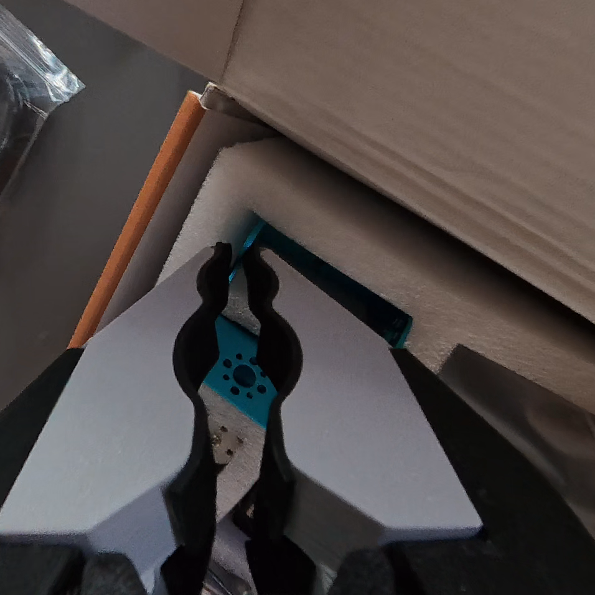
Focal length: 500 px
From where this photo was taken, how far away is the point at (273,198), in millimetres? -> around 159 mm
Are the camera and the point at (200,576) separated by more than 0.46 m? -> no
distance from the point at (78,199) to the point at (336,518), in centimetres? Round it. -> around 25 cm
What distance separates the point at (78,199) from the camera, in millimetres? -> around 264 mm
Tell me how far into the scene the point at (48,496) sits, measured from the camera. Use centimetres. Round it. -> around 7 cm
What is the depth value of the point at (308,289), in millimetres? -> around 112 mm
